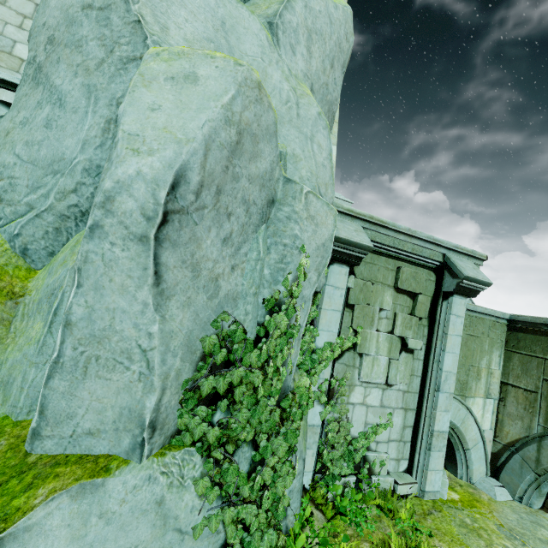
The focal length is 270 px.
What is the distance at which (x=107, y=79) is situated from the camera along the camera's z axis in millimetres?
3426

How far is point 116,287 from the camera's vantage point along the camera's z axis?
2359 mm

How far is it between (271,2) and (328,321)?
6.00 metres

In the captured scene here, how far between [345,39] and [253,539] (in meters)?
8.72

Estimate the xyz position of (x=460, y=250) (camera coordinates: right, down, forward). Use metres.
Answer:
(4.68, -0.59, 6.89)

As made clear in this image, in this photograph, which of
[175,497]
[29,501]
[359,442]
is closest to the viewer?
[29,501]

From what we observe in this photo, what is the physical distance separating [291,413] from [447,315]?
5.44 m

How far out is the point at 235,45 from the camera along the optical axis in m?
4.12

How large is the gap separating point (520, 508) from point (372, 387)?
5.07 metres

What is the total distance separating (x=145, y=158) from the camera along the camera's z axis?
2.27m

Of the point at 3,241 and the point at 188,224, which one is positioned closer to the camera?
the point at 188,224

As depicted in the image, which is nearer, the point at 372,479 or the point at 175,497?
the point at 175,497

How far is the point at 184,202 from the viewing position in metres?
2.46

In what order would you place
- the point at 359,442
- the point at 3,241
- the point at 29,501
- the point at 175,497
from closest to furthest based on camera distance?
1. the point at 29,501
2. the point at 175,497
3. the point at 3,241
4. the point at 359,442

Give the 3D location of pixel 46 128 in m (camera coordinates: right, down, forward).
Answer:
(-2.96, -1.89, 3.57)

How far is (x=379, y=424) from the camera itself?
6148 millimetres

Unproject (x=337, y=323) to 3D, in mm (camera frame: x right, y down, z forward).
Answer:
(1311, 1012, 5633)

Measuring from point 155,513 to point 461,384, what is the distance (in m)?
8.18

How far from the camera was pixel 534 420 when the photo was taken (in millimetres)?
7230

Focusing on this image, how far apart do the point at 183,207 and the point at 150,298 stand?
859mm

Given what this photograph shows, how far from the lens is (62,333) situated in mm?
2412

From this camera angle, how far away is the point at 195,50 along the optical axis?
283 centimetres

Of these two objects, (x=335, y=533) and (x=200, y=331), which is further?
(x=335, y=533)
